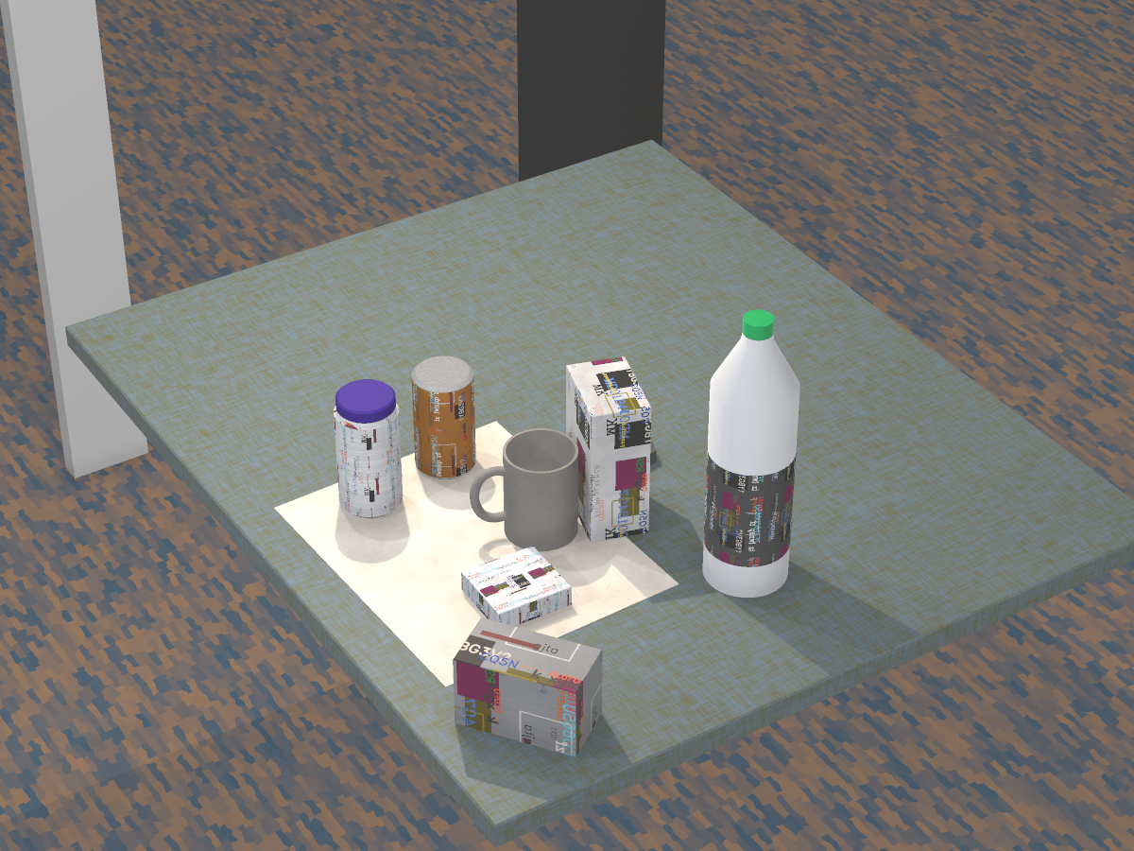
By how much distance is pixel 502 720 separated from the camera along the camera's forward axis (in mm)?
2427

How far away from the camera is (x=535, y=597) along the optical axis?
256.8 cm

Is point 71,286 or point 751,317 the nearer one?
point 751,317

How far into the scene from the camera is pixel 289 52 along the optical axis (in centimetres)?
551.9

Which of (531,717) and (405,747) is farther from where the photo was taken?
(405,747)

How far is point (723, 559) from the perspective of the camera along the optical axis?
8.493ft

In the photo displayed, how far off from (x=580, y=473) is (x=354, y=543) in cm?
24.7

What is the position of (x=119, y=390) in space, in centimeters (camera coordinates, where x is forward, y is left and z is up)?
(290.8, 50.7, 4.0)

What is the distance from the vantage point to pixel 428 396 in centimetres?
270.2

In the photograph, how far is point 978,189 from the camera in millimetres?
5053

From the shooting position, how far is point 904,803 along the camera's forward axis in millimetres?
3662

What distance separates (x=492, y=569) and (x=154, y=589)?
156.0 cm

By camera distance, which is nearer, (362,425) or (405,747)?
(362,425)

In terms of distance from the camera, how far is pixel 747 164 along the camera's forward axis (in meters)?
5.134

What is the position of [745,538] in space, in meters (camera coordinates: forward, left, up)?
(2.563, -0.178, -0.113)

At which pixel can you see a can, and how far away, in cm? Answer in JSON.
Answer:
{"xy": [443, 417], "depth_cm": 271.4}

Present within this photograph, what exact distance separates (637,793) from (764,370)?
53.00 inches

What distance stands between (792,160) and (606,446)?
2.627m
